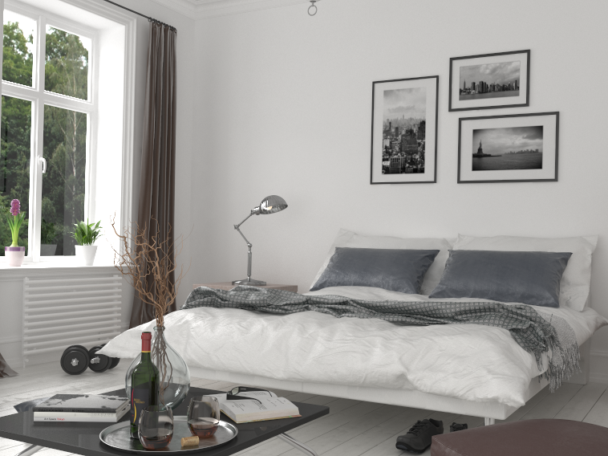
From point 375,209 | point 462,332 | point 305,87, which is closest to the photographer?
point 462,332

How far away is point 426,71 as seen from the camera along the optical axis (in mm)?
5398

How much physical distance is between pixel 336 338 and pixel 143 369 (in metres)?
1.25

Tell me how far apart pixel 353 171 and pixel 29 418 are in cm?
379

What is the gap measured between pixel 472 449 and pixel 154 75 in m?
4.80

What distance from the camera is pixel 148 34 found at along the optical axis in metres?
6.02

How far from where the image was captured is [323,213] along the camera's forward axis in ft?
19.1

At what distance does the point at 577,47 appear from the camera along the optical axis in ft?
15.9

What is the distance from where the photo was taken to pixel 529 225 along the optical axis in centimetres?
497

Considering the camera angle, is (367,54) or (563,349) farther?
(367,54)

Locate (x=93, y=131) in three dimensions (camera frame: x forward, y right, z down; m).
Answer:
(5.93, -1.73, -0.79)

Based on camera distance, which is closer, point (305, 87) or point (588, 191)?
point (588, 191)

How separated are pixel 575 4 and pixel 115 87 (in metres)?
3.58

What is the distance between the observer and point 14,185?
5324mm

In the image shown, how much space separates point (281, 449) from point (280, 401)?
2.44 feet

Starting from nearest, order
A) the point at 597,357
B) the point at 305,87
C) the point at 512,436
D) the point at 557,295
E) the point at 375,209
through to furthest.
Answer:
1. the point at 512,436
2. the point at 557,295
3. the point at 597,357
4. the point at 375,209
5. the point at 305,87

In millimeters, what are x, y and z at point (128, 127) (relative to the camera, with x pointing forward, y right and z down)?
(5845, -1419, -815)

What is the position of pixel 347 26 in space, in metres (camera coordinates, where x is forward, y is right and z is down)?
(5.75, 0.35, -1.62)

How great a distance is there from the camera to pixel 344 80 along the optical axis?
226 inches

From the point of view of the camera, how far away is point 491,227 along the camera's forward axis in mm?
5111

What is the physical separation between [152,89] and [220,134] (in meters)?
0.73

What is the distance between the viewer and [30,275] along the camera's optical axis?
4.98 meters

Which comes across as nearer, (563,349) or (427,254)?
(563,349)
